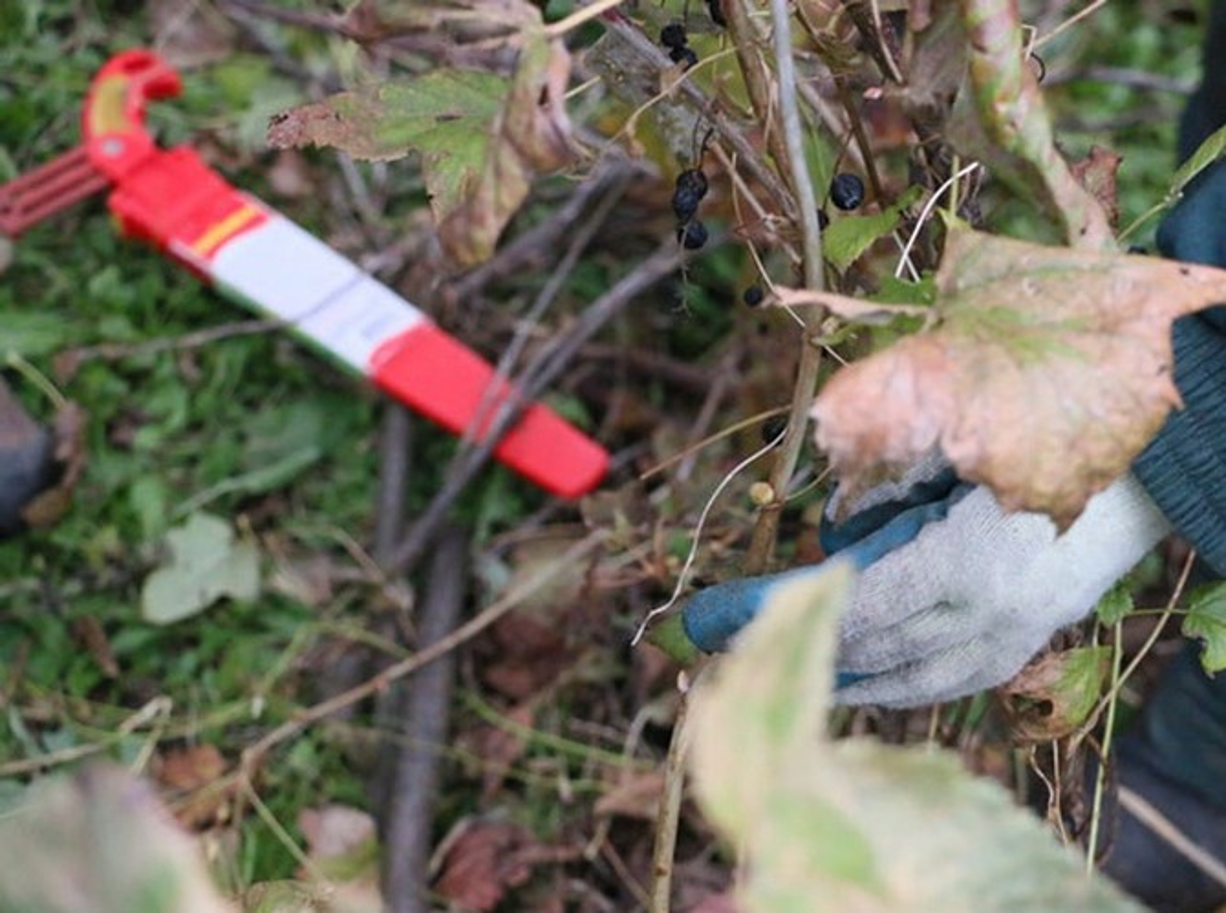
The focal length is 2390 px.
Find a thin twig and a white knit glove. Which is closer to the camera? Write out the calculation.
Thin twig: pixel (421, 655), depth ≈ 125.5 cm
White knit glove: pixel (983, 593), depth ≈ 93.2 cm
Compare the depths: 93.2 < 125.5
Answer: white knit glove
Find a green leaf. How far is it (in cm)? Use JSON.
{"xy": [458, 136], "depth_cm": 85.4}
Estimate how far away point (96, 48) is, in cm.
148.4
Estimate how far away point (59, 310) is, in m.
1.39
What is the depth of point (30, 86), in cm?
144.7
